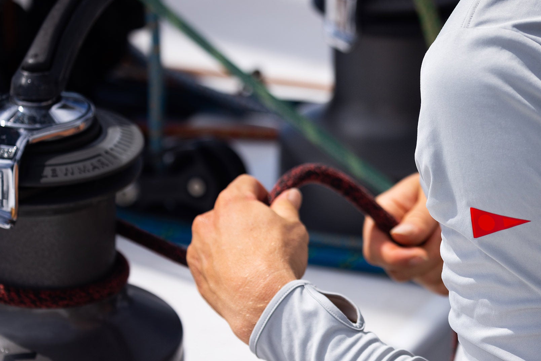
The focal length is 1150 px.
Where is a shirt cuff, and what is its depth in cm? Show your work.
Pixel: (304, 305)
Endpoints: (257, 321), (352, 302)
Size in pixels = sqrt((352 - 257)^2 + (321 - 302)^2) = 97 px
Physical size: about 7.7 cm
Depth = focal length * physical size / size in pixels = 1150 * 7.7 / 97 = 91.3 cm
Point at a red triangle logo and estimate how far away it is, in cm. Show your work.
Pixel: (490, 222)
Endpoints: (471, 222), (529, 221)
Size in pixels = sqrt((529 - 471)^2 + (222 - 221)^2) = 58 px
Physical size: about 4.1 cm
Depth = focal length * physical size / size in pixels = 1150 * 4.1 / 58 = 81.3 cm
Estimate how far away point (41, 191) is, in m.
0.942
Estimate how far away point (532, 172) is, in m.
0.797
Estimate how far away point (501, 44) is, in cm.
79.6
